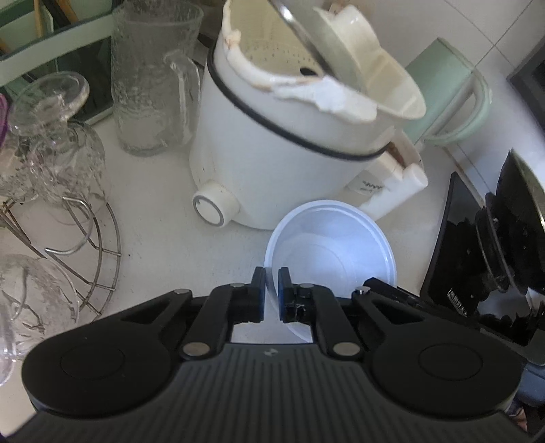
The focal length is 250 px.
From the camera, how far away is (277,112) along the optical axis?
13.8cm

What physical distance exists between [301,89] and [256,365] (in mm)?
119

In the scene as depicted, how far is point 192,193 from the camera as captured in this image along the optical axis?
25.5cm

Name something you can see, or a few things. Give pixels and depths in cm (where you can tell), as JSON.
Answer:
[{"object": "textured glass pitcher", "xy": [153, 78]}, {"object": "white electric cooking pot", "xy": [272, 149], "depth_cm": 16.0}, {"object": "wire rack", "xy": [99, 252]}, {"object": "white plastic bowl", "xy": [336, 252], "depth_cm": 21.9}]

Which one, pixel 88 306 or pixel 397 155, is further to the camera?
pixel 397 155

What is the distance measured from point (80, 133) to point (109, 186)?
0.09 metres

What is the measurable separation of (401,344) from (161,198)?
0.785ft

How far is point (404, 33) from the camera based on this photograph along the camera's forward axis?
1.670 ft

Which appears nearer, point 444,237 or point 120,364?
point 120,364

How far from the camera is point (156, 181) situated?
0.802ft

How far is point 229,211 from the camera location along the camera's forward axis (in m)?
0.21

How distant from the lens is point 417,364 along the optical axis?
0.157 ft

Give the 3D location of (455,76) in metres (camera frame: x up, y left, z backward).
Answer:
(0.240, -0.319, -0.308)

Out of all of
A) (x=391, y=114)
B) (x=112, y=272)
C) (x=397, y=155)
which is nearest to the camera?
(x=391, y=114)

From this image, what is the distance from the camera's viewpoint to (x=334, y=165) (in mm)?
169

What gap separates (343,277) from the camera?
0.22 m

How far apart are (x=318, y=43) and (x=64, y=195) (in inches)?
7.62

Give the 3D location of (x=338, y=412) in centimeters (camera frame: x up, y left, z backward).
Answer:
(-3.9, -1.3, -3.8)
